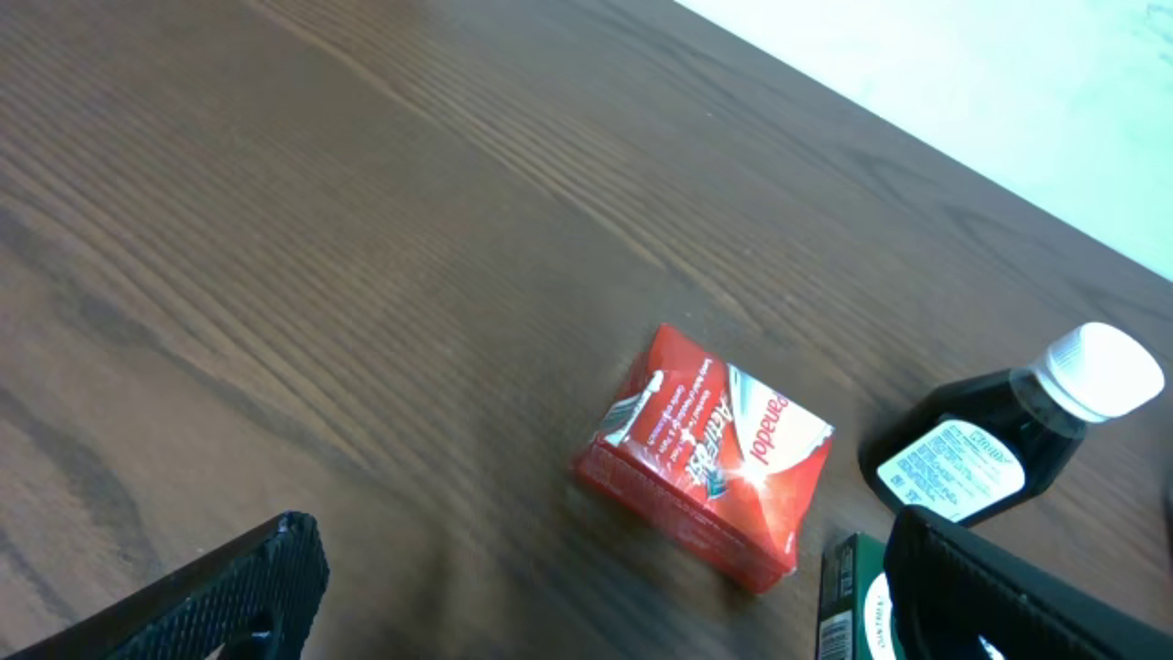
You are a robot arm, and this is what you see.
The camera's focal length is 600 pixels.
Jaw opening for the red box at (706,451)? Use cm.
8 cm
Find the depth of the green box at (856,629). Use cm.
20 cm
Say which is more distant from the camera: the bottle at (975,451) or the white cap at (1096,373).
The bottle
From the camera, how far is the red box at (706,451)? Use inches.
9 in
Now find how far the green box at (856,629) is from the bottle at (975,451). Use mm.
85 mm
